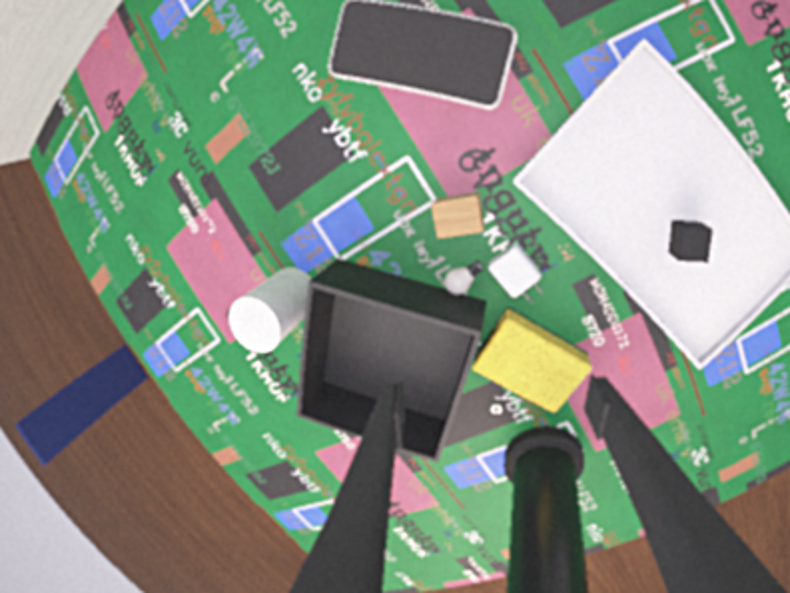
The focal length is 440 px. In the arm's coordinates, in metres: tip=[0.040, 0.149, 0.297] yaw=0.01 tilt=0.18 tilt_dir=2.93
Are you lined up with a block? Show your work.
Block: pixel (457, 214)
Where the gripper would land: (510, 223)
Gap right in the picture ≈ -0.042 m
Gap up in the picture ≈ 0.011 m
Picture right, in the arm's axes = (cos(yaw), sin(yaw)) = (cos(0.01), sin(0.01)) = (1.000, 0.010)
Picture up, in the arm's axes = (-sin(yaw), cos(yaw)) = (-0.010, 1.000)
Move = gap right · picture right + gap up · picture up = -0.042 · (1.000, 0.010) + 0.011 · (-0.010, 1.000) = (-0.042, 0.011) m
Target = tip + move = (0.040, 0.149) + (-0.042, 0.011) = (-0.002, 0.160) m
Distance to move = √((-0.042)² + 0.011²) = 0.043 m
Lined up (within 0.02 m)? 0.043 ≥ 0.02, so no
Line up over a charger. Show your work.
Charger: pixel (515, 270)
Where the gripper would land: (510, 223)
Gap right in the picture ≈ 0.007 m
Gap up in the picture ≈ -0.036 m
Picture right, in the arm's axes = (cos(yaw), sin(yaw)) = (cos(0.01), sin(0.01)) = (1.000, 0.010)
Picture up, in the arm's axes = (-sin(yaw), cos(yaw)) = (-0.010, 1.000)
Move = gap right · picture right + gap up · picture up = 0.007 · (1.000, 0.010) + (-0.036) · (-0.010, 1.000) = (0.007, -0.036) m
Target = tip + move = (0.040, 0.149) + (0.007, -0.036) = (0.047, 0.113) m
Distance to move = √(0.007² + (-0.036)²) = 0.037 m
Lined up to begin with (within 0.02 m)? 0.037 ≥ 0.02, so no
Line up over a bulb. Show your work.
Bulb: pixel (463, 278)
Where the gripper would land: (510, 223)
Gap right in the picture ≈ -0.037 m
Gap up in the picture ≈ -0.046 m
Picture right, in the arm's axes = (cos(yaw), sin(yaw)) = (cos(0.01), sin(0.01)) = (1.000, 0.010)
Picture up, in the arm's axes = (-sin(yaw), cos(yaw)) = (-0.010, 1.000)
Move = gap right · picture right + gap up · picture up = -0.037 · (1.000, 0.010) + (-0.046) · (-0.010, 1.000) = (-0.037, -0.046) m
Target = tip + move = (0.040, 0.149) + (-0.037, -0.046) = (0.003, 0.103) m
Distance to move = √((-0.037)² + (-0.046)²) = 0.059 m
Lined up to begin with (within 0.02 m)? 0.059 ≥ 0.02, so no
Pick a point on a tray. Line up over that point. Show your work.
Tray: pixel (661, 176)
Where the gripper would land: (510, 223)
Gap right in the picture ≈ 0.131 m
Gap up in the picture ≈ 0.049 m
Picture right, in the arm's axes = (cos(yaw), sin(yaw)) = (cos(0.01), sin(0.01)) = (1.000, 0.010)
Picture up, in the arm's axes = (-sin(yaw), cos(yaw)) = (-0.010, 1.000)
Move = gap right · picture right + gap up · picture up = 0.131 · (1.000, 0.010) + 0.049 · (-0.010, 1.000) = (0.131, 0.050) m
Target = tip + move = (0.040, 0.149) + (0.131, 0.050) = (0.171, 0.199) m
Distance to move = √(0.131² + 0.050²) = 0.140 m
Lined up to begin with (within 0.02 m)? 0.140 ≥ 0.02, so no
